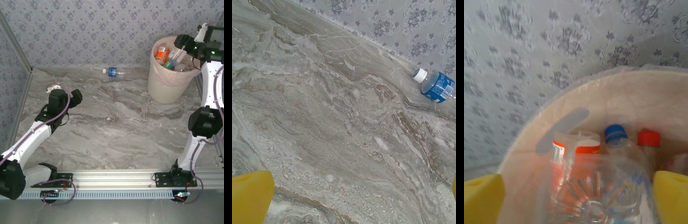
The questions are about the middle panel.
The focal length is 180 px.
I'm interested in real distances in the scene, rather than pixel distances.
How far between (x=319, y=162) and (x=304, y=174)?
0.028 m

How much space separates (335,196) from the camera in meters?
0.265

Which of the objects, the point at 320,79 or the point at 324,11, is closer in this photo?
the point at 320,79

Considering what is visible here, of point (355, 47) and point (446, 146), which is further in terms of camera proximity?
point (355, 47)

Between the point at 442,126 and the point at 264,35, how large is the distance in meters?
0.424

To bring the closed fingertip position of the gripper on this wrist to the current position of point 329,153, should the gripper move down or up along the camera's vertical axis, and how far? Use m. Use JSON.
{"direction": "down", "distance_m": 0.031}

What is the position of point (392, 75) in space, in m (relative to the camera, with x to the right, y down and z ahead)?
(0.118, -0.088, 0.434)

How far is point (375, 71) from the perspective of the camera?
41.8cm

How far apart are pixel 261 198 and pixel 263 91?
0.245 meters

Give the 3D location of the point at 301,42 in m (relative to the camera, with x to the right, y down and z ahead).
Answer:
(-0.086, -0.142, 0.380)

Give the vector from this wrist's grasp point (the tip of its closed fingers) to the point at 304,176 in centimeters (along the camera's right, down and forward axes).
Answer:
(-6.5, 5.6, 17.2)

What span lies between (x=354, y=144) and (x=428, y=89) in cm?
22.6

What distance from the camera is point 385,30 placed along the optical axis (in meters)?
0.454

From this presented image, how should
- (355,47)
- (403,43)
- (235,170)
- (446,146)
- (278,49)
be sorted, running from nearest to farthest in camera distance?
(235,170), (278,49), (446,146), (355,47), (403,43)

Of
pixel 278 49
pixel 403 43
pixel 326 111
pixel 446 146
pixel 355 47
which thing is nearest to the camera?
pixel 326 111

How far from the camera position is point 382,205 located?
28.0 centimetres

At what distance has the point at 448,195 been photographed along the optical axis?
0.329 m

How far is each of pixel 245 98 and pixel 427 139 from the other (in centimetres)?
34.7

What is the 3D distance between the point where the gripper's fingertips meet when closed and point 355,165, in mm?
211

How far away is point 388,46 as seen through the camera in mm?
487

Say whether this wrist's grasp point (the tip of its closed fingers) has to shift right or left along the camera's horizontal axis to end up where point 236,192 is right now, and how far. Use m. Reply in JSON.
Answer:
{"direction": "left", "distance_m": 0.050}

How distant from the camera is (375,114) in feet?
1.178

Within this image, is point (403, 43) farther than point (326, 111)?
Yes

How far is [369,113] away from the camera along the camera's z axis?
1.165 ft

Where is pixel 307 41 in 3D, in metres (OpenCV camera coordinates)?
(-0.075, -0.147, 0.388)

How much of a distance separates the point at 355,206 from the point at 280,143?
14.4cm

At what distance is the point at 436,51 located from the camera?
1.514ft
